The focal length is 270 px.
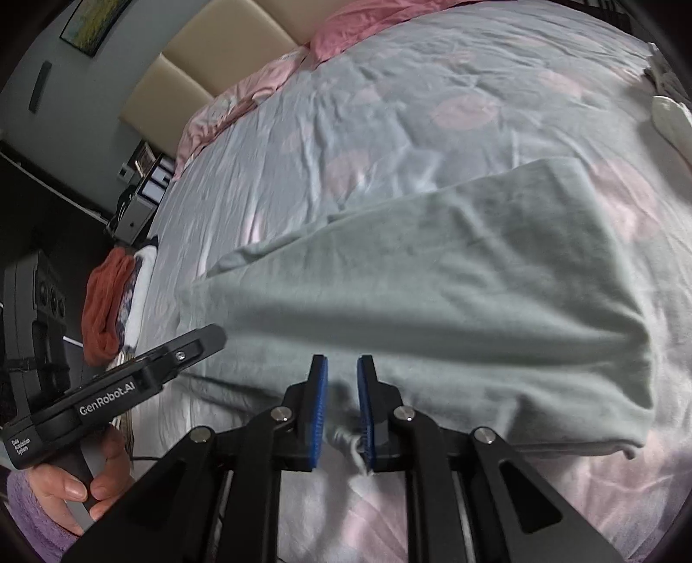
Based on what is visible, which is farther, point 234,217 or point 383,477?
point 234,217

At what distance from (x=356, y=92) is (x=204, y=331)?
0.419m

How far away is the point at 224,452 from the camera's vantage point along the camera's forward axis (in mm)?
62

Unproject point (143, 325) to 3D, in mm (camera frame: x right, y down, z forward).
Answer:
(-462, 77, 487)

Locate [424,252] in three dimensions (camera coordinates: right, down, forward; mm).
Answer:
(49, -24, 154)

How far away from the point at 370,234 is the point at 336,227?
0.030m

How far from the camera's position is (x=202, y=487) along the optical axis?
0.150 feet

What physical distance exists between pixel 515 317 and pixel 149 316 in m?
0.634

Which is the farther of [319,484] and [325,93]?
[325,93]

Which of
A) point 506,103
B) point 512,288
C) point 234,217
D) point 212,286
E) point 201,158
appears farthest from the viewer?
point 201,158

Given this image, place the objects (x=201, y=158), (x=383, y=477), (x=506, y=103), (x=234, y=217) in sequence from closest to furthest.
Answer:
(x=383, y=477) < (x=506, y=103) < (x=234, y=217) < (x=201, y=158)

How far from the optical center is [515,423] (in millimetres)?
98

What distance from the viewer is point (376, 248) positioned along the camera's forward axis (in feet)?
0.569

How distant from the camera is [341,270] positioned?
18.4 cm

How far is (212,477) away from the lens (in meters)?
0.053

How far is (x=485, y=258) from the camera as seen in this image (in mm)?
132

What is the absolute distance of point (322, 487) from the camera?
157mm

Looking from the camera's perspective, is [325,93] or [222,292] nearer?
[222,292]

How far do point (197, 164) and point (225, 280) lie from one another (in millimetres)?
792

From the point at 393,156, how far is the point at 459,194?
0.384ft

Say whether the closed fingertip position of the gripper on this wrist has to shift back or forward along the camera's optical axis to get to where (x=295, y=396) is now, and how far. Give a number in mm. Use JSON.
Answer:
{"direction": "back", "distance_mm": 39}

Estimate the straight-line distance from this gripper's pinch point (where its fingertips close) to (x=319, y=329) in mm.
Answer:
57

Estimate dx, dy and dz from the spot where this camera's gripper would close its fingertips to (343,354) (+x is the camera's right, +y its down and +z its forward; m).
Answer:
(-0.001, 0.004, 0.041)

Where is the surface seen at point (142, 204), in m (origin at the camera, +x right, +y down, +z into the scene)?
(-1.054, -0.461, 1.045)

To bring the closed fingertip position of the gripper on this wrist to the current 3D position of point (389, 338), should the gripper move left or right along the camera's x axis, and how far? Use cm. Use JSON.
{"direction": "right", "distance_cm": 2.6}

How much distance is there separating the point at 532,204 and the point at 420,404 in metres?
0.129

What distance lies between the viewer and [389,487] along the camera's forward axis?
134 mm
